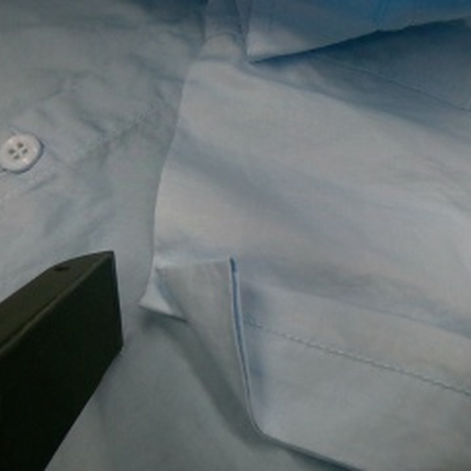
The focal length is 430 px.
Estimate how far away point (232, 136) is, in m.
0.105
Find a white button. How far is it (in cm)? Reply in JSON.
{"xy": [22, 150], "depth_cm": 10.4}
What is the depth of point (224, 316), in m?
0.079
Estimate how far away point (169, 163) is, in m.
0.102
